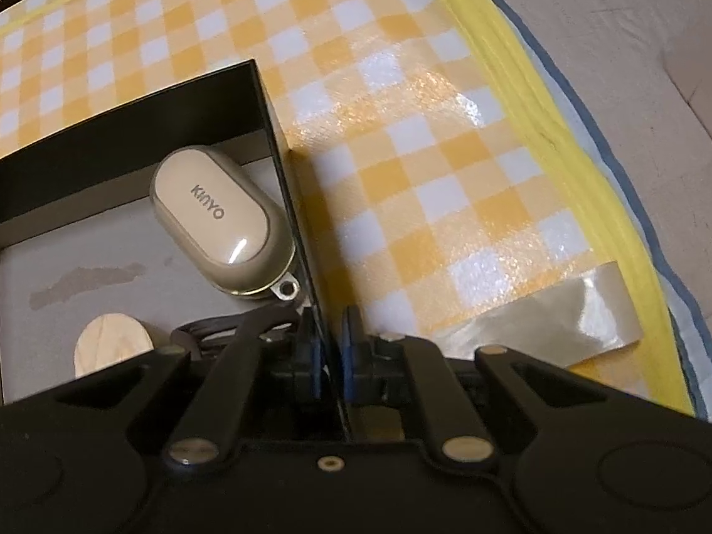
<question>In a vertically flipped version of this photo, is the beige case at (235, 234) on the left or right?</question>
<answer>Left.</answer>
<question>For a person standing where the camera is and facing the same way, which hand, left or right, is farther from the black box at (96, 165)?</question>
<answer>Right.</answer>
